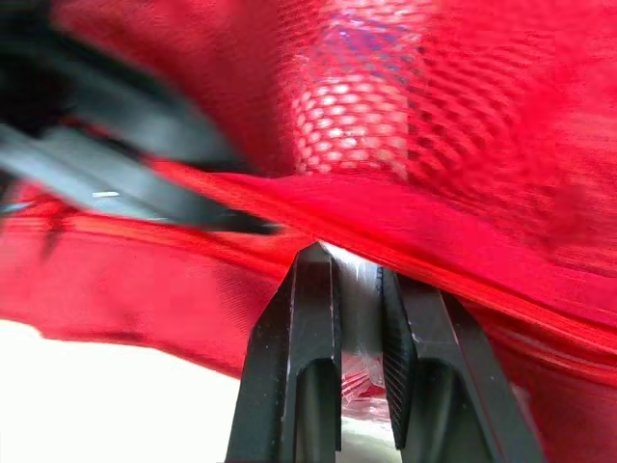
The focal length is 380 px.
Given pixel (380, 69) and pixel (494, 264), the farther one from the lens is pixel (380, 69).
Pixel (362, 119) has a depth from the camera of 96 millimetres.
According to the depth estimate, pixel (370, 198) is 80 millimetres from the camera.
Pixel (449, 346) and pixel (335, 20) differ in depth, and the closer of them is pixel (449, 346).
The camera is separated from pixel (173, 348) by 112 millimetres.
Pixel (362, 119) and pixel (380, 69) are 17 millimetres apart.
